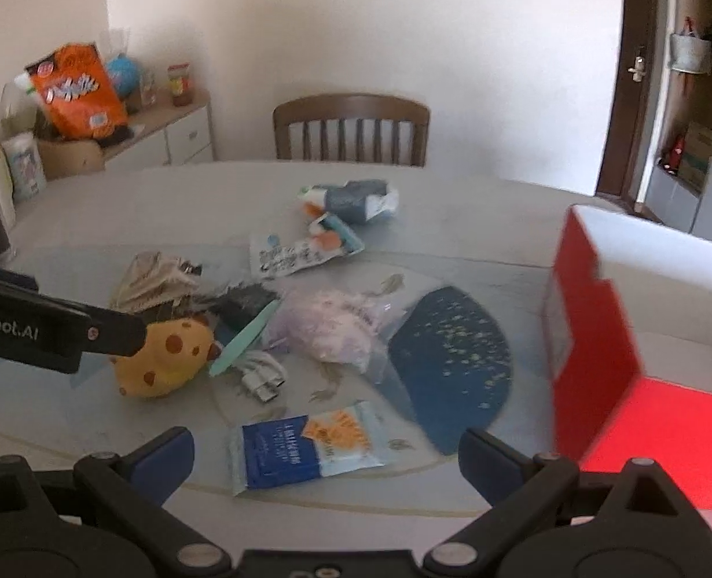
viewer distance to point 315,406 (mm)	254
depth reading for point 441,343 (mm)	299
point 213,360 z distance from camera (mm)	282
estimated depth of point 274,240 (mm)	406
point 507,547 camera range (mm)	56
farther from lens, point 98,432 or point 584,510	point 98,432
